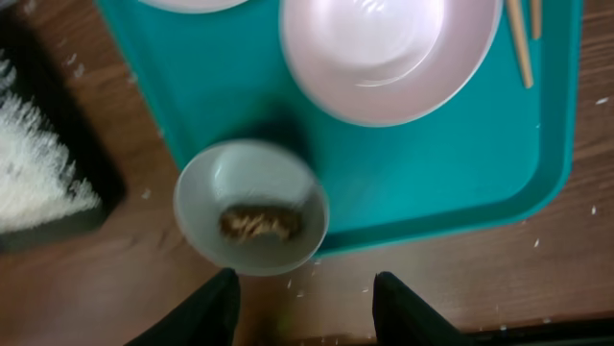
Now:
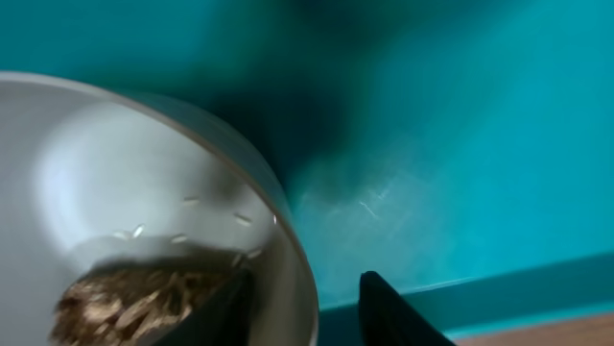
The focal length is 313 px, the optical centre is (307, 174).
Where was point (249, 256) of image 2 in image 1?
[299, 205]
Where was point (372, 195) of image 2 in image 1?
[354, 179]
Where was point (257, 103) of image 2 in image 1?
[306, 140]
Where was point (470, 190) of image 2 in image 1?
[397, 178]
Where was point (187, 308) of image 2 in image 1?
[274, 223]
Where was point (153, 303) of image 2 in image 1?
[261, 221]
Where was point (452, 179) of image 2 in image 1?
[388, 173]
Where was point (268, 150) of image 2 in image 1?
[310, 158]
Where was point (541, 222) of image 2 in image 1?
[430, 193]
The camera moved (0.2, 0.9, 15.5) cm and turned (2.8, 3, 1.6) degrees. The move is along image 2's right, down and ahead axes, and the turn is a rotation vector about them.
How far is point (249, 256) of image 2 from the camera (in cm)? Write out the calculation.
Match in image 1: (299, 205)
Lens distortion: small
With the camera's turn undone = (299, 205) rotated by (-2.8, -3, -1.6) degrees = (284, 221)
Parallax in x = 284 − 249 = 35 px
Pixels from centre = 284 − 307 = -23 px
Depth = (focal length × move right − pixels from centre × move ahead) ÷ parallax = (313 × 0.2 − (-23) × 15.5) ÷ 35 = (62.6 − (-356.5)) ÷ 35 = 419.1 ÷ 35 = 12.0 cm
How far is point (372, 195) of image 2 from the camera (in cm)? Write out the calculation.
Match in image 1: (354, 179)
Lens distortion: small
With the camera's turn undone = (354, 179) rotated by (-2.8, -3, -1.6) degrees = (338, 193)
Parallax in x = 338 − 372 = -34 px
Pixels from centre = 338 − 307 = 31 px
Depth = (focal length × move right − pixels from centre × move ahead) ÷ parallax = (313 × 0.2 − 31 × 15.5) ÷ (-34) = (62.6 − 480.5) ÷ (-34) = -417.9 ÷ (-34) = 12.3 cm
